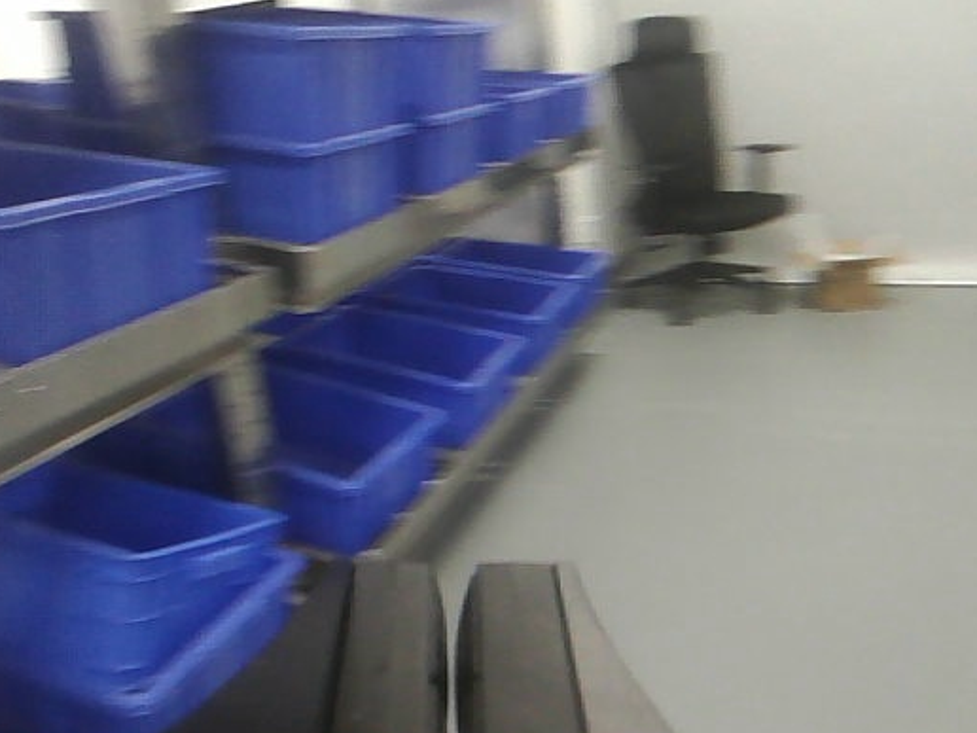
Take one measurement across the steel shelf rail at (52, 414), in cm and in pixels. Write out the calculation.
Actual size ≈ 9.3 cm
Edge pixels: (28, 366), (69, 447)
Size in the image = √((69 - 28)² + (447 - 366)²) = 91 px
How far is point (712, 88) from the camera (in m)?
3.81
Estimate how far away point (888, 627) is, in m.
1.66
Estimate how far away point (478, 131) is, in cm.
196.1
